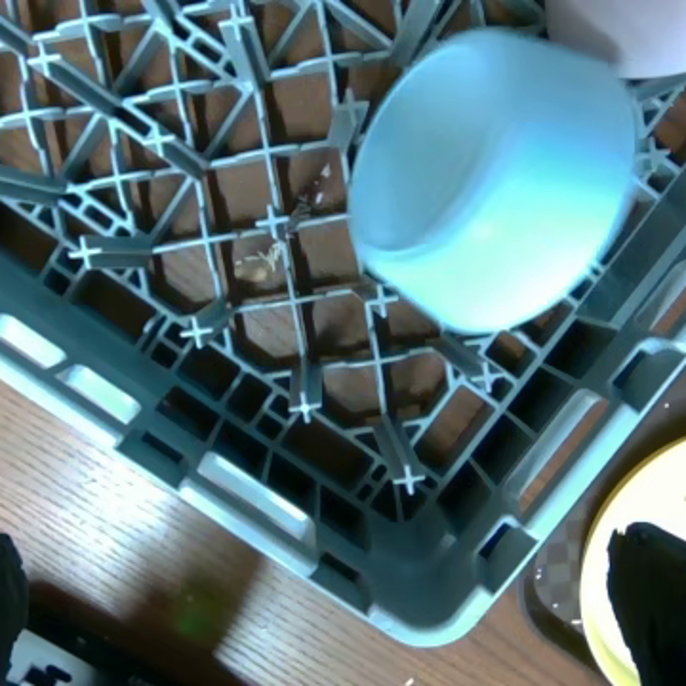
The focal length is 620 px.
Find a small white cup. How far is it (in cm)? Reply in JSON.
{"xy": [490, 183], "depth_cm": 22.1}
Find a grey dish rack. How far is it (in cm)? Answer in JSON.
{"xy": [403, 496], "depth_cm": 33.9}
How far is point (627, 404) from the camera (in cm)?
24.8
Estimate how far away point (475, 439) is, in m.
0.336
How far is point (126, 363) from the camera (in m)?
0.309
